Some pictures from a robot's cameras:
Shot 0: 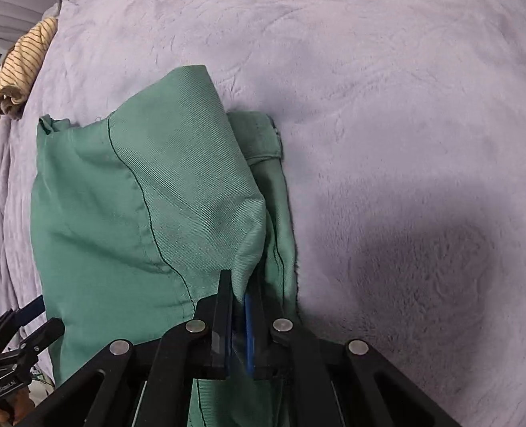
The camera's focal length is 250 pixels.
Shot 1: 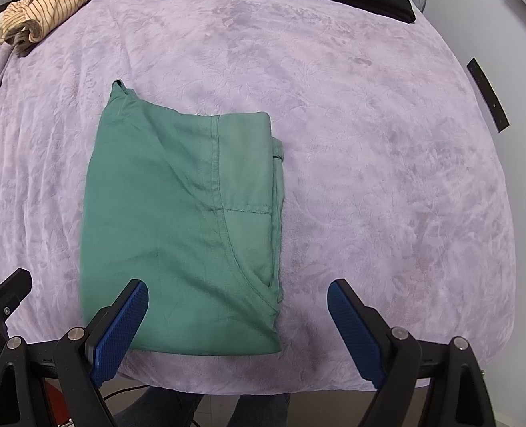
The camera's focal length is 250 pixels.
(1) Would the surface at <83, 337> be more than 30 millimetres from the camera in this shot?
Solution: yes
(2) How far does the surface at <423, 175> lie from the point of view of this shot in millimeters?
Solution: 302 millimetres
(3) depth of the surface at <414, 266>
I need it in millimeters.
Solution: 273 millimetres
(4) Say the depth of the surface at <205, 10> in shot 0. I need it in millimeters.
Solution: 141 millimetres
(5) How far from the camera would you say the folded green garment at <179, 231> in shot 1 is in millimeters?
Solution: 248 millimetres
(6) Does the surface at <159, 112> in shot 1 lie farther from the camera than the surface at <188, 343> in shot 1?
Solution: yes
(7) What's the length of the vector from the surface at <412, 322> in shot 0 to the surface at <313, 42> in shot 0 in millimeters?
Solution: 157 millimetres
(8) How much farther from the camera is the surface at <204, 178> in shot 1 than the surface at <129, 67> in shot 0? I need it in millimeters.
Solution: 80 millimetres
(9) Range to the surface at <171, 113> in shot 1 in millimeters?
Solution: 282 millimetres
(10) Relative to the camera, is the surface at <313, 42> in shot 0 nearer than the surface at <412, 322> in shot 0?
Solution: no
